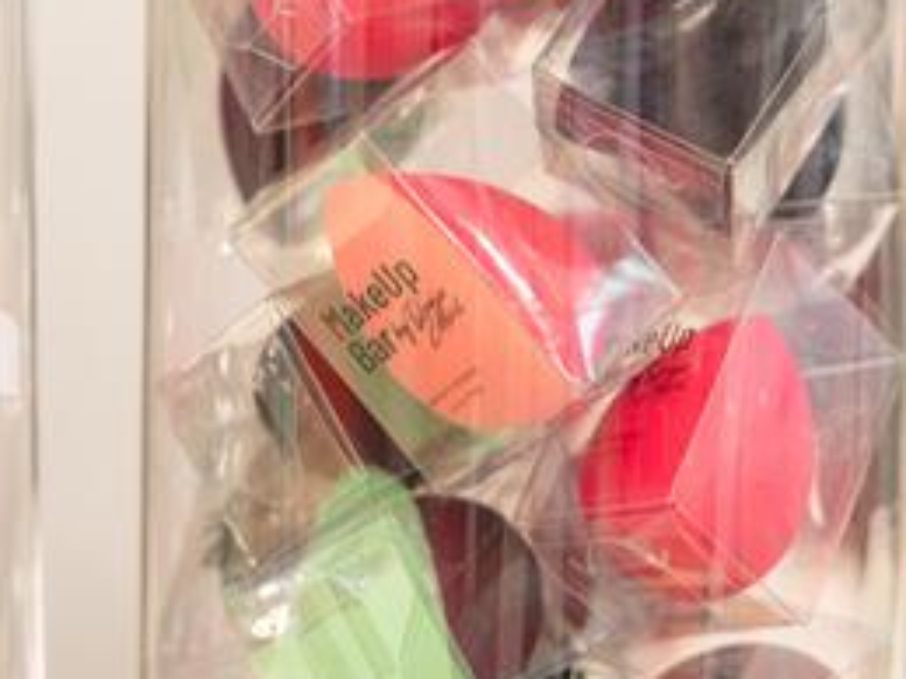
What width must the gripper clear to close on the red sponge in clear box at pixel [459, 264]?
0.055 m.
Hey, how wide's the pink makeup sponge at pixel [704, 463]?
0.040 m.
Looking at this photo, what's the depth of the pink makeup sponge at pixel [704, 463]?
0.613 m.
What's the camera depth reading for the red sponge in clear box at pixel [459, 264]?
0.599 m.
